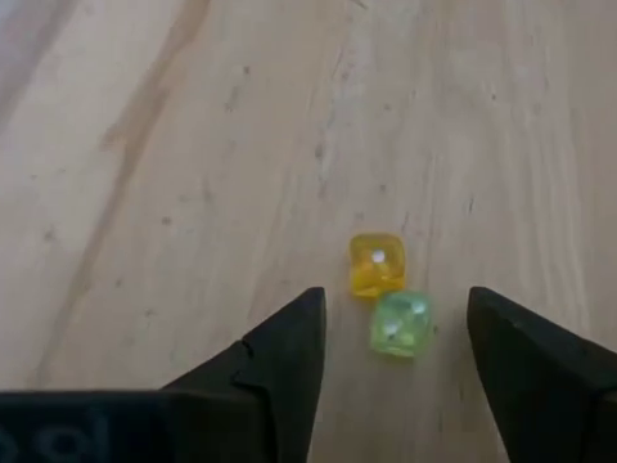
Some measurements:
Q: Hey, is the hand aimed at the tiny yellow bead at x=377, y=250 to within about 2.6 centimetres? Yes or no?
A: yes
